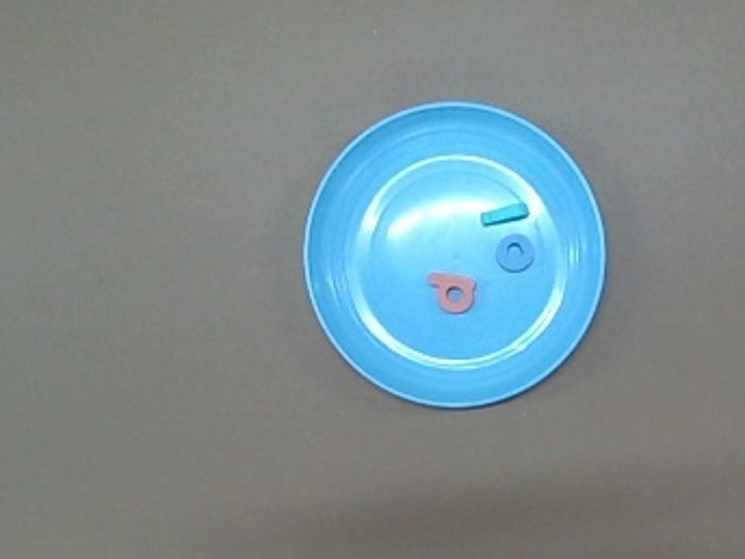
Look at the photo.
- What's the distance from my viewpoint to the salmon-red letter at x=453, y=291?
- Close to 57.1 cm.
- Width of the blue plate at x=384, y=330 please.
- I'd put it at 19.9 cm.
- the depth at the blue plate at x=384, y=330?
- That's 57.3 cm.
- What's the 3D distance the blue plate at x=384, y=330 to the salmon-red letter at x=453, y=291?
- It's about 5.4 cm.
